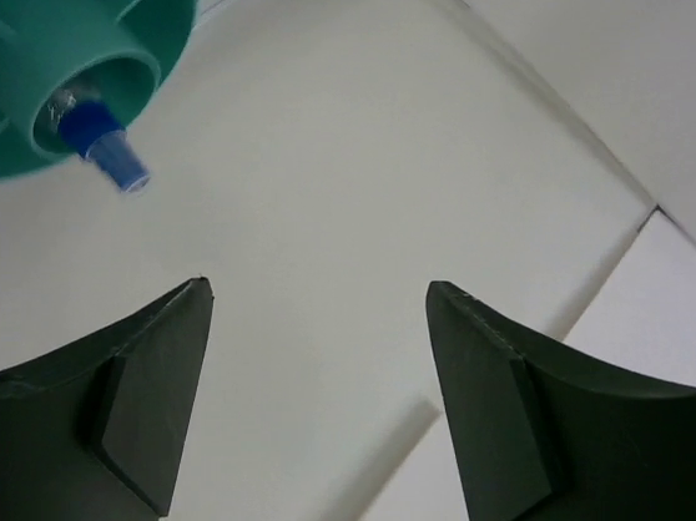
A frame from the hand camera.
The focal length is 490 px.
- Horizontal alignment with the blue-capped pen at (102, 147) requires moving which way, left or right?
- left
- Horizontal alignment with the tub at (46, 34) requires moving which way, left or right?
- left
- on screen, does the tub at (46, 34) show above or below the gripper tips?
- above
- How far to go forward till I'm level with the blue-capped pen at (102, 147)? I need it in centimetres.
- 7.0 cm
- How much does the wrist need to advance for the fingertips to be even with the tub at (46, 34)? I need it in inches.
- 3.6 in
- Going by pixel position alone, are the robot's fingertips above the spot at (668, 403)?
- yes
